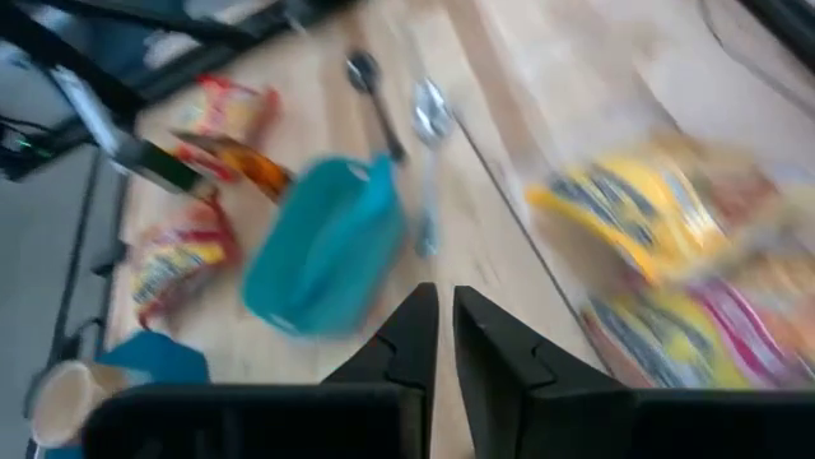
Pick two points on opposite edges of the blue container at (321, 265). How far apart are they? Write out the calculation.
True span ≈ 11.3 cm
Opposite edges: (279, 213), (387, 270)
Span in the image = √((387 - 279)² + (270 - 213)²) = 122 px
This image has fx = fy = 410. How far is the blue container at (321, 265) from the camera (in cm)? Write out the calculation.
Depth = focal length × true span / span in the image = 410 × 11.3 / 122 = 38.0 cm
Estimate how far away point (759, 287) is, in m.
0.208
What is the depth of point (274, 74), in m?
0.565
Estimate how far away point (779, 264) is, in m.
0.213
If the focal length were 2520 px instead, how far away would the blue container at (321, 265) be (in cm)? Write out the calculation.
Depth = focal length × true span / span in the image = 2520 × 11.3 / 122 = 233.4 cm
